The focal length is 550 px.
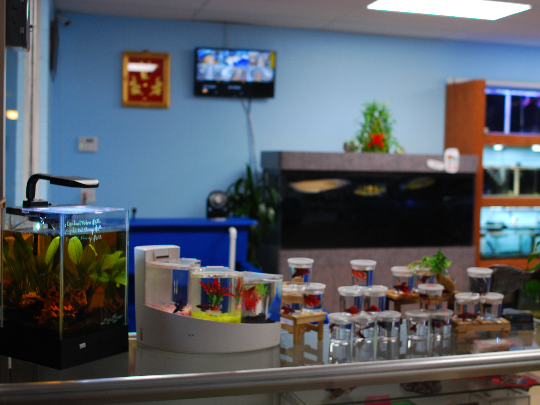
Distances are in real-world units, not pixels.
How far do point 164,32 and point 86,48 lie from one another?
0.67 meters

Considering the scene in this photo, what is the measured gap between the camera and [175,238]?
385 centimetres

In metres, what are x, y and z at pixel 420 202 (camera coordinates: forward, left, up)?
(4.72, -1.31, 0.00)

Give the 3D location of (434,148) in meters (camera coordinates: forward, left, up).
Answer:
(5.41, -1.63, 0.54)

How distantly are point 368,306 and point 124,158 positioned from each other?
3.62 m

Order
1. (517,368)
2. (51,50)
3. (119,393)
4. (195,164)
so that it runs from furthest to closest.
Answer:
(195,164) > (51,50) > (517,368) > (119,393)

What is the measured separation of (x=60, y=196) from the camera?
441 cm

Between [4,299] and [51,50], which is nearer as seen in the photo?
[4,299]

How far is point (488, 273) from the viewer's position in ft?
5.35

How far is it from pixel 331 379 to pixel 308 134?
4.09 m

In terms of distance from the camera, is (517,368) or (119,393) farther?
(517,368)

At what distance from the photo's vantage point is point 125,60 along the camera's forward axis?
15.3 feet

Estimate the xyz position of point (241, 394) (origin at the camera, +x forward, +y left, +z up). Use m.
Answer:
(1.15, 0.06, -0.40)

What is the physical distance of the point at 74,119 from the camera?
4.63 m

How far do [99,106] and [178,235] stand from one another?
155cm

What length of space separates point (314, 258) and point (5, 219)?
340 cm

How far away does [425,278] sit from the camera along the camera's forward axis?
1660mm

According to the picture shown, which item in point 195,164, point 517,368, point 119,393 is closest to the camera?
point 119,393

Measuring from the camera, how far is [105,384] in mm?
1077

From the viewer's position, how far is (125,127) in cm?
473

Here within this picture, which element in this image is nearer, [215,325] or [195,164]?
[215,325]

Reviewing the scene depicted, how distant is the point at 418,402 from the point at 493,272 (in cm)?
66

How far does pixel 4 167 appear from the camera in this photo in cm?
152
